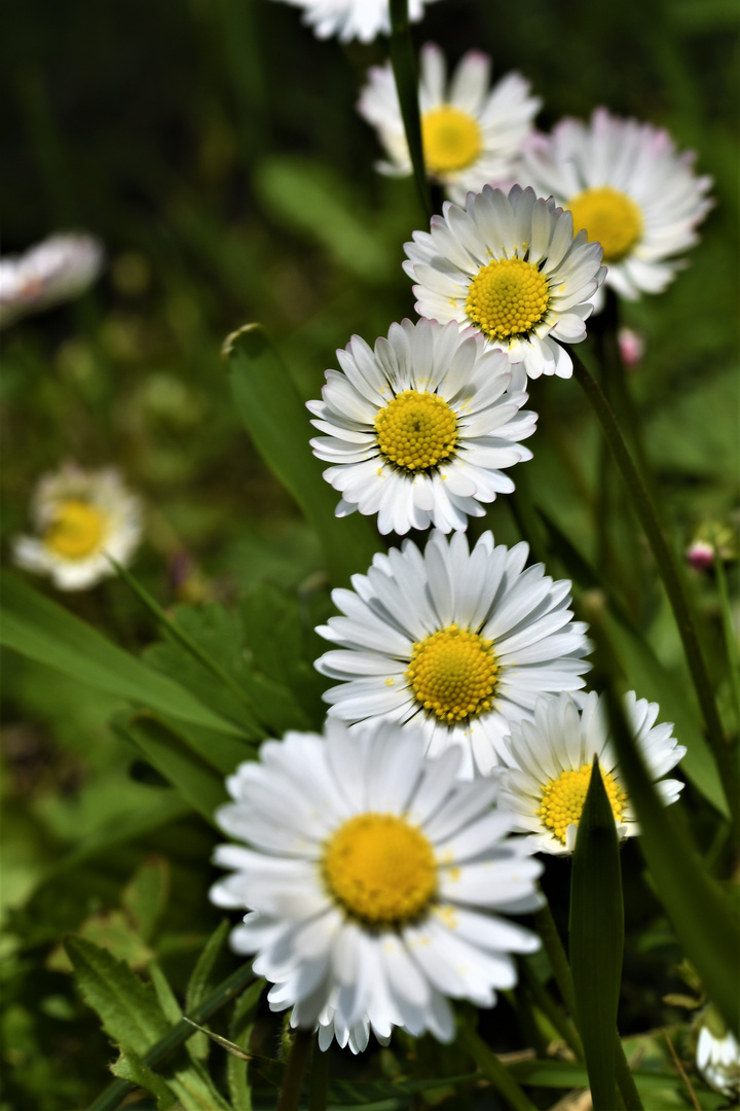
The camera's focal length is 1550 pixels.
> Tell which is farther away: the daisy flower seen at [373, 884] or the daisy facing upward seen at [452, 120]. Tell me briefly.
It would be the daisy facing upward.
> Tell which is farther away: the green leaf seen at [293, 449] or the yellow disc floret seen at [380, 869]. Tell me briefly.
It would be the green leaf.
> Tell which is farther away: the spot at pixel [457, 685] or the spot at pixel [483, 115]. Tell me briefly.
It would be the spot at pixel [483, 115].
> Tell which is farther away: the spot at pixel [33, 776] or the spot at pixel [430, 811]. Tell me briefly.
It would be the spot at pixel [33, 776].
